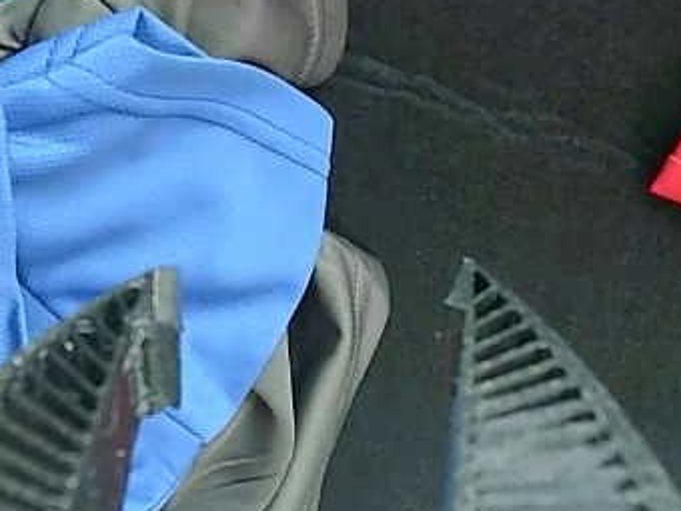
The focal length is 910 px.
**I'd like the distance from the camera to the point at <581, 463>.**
9.7 cm

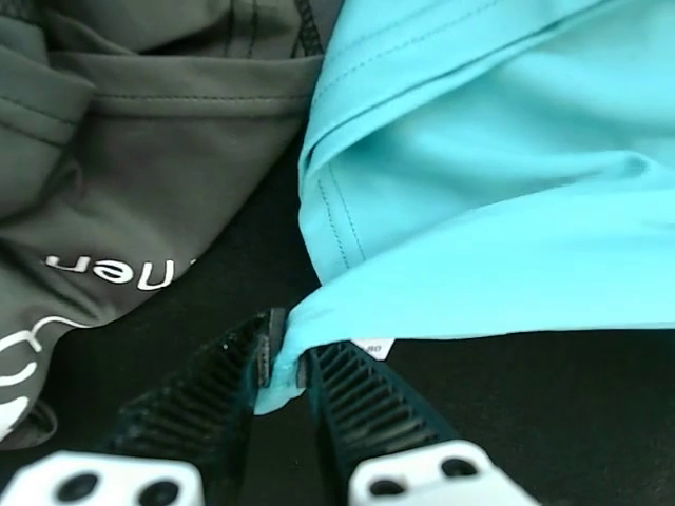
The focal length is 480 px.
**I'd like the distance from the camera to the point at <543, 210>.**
13.4 cm

